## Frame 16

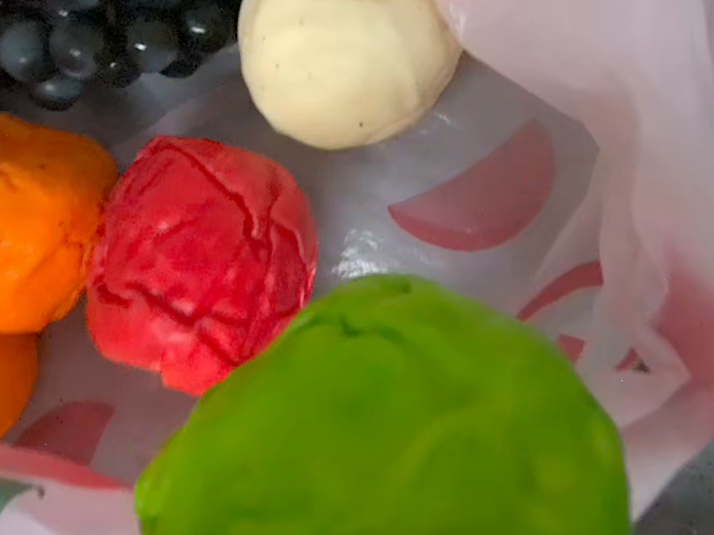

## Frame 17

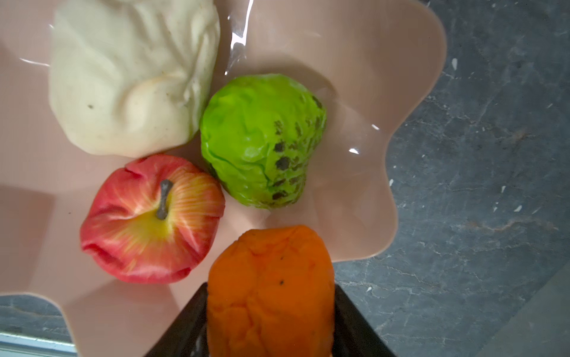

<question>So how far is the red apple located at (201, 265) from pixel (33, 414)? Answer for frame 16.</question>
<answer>108mm</answer>
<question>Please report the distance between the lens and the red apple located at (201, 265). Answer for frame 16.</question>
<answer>187mm</answer>
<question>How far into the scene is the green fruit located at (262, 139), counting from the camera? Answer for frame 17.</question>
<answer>85mm</answer>
